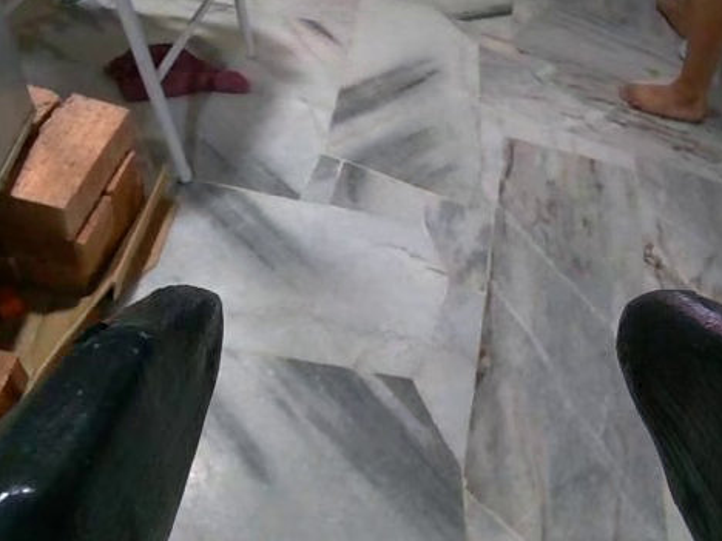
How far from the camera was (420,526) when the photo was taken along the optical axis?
2.680 ft

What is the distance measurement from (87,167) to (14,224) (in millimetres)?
116

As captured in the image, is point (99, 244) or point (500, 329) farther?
point (500, 329)

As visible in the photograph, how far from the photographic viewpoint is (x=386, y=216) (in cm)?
112.9

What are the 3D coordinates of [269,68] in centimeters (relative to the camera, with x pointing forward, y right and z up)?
(132.5, -19.2, 42.4)

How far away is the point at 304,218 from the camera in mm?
1093

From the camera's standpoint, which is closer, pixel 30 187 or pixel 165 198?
pixel 30 187

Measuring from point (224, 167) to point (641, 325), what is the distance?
1.09 m

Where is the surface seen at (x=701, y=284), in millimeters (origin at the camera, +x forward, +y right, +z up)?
(1184, 657, -27)

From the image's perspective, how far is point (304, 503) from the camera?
80.8 centimetres

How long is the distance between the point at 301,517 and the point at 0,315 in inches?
19.39

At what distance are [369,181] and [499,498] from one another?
0.60 meters

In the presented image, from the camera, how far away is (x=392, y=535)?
804 mm

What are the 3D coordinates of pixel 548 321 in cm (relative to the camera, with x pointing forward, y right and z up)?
(105.4, 31.9, -8.7)

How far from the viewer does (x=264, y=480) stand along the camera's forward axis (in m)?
0.82

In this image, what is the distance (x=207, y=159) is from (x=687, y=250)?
3.111 feet

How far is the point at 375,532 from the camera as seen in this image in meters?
0.80

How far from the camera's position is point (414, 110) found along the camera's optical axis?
1329mm

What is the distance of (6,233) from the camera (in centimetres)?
82.8

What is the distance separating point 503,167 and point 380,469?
0.69m

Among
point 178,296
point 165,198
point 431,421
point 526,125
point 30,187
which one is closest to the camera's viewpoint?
point 178,296

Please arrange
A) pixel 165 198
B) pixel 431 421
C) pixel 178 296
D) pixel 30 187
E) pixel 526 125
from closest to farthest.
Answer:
pixel 178 296, pixel 30 187, pixel 431 421, pixel 165 198, pixel 526 125

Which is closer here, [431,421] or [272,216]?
[431,421]
